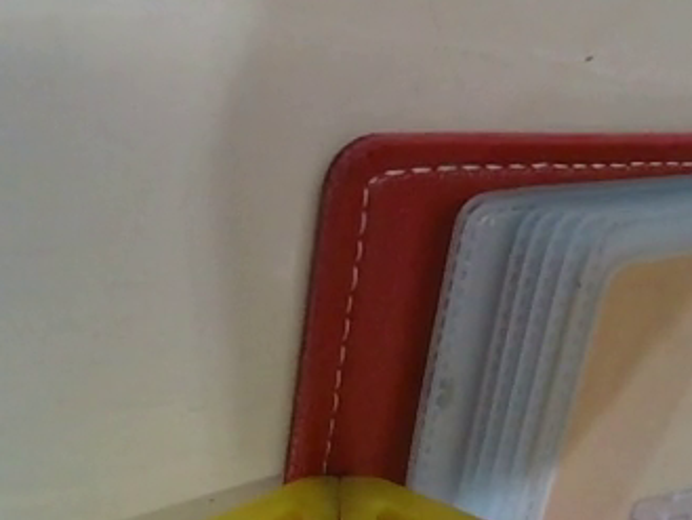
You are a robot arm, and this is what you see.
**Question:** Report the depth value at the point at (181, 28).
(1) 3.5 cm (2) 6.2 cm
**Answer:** 2

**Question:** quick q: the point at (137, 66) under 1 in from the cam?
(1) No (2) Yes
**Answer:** 1

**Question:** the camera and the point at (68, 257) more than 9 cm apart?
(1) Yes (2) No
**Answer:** 2

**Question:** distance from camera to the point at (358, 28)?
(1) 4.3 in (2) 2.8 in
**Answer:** 2

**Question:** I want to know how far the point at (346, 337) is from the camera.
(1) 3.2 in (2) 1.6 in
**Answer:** 1

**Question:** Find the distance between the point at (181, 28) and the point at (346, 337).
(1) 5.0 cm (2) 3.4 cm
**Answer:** 2

